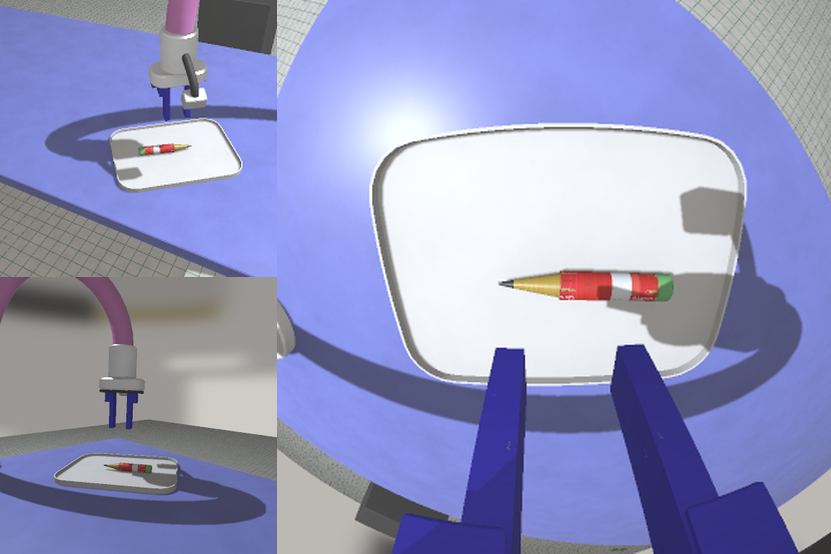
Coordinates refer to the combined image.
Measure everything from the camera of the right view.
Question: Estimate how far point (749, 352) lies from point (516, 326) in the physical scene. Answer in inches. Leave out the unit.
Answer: 9.1

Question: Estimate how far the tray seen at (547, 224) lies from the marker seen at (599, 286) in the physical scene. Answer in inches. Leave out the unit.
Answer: 2.0

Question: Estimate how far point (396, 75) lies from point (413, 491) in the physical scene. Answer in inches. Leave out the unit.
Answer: 23.1

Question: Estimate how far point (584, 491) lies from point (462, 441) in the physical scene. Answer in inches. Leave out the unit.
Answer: 8.2

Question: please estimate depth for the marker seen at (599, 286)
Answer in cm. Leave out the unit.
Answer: 17.3

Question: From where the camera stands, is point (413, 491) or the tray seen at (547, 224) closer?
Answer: tray seen at (547, 224)

